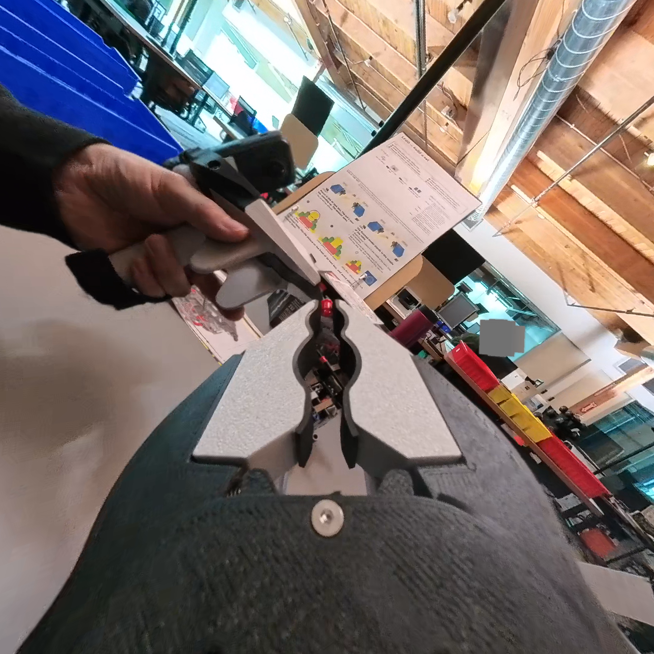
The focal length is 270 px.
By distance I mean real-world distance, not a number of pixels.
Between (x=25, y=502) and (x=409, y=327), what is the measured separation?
2.113 feet

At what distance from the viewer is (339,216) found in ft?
2.095

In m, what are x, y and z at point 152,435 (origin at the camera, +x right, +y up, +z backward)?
(-0.043, -0.027, -0.068)

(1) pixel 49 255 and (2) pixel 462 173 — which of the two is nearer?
(1) pixel 49 255

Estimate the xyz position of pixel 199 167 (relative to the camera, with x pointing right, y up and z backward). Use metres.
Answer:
(-0.080, 0.100, -0.172)

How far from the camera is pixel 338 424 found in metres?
0.452

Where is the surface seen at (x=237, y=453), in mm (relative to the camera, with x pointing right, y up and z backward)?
(-21, -30, -64)

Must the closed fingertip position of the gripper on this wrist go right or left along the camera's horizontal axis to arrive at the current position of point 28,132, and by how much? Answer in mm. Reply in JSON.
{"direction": "left", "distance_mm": 177}

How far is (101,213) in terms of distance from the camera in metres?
0.182

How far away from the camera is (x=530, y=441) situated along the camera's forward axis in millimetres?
1622

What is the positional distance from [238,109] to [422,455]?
5.192 metres

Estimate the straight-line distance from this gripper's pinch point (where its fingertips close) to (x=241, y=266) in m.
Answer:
0.087

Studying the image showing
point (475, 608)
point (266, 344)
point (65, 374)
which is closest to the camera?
point (475, 608)

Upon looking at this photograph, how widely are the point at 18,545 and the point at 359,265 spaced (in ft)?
1.908

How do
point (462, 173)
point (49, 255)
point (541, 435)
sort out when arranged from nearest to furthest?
point (49, 255) < point (541, 435) < point (462, 173)

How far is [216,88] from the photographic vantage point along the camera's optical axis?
459.7 cm

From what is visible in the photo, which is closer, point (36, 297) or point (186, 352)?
point (36, 297)

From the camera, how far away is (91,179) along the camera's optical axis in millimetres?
172

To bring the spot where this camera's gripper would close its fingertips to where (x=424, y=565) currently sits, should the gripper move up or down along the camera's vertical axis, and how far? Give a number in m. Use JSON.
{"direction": "down", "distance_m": 0.053}

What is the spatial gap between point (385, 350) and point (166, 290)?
170 millimetres

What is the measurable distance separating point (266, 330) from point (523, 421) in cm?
187.2

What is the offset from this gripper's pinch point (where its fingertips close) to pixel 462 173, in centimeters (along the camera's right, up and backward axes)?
(230.5, 259.7, -450.6)

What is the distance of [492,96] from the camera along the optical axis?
2891 millimetres

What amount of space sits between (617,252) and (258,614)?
635.8 centimetres

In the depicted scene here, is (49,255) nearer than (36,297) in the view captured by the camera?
No

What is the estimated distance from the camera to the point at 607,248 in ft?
14.217

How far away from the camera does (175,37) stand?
347.3 centimetres
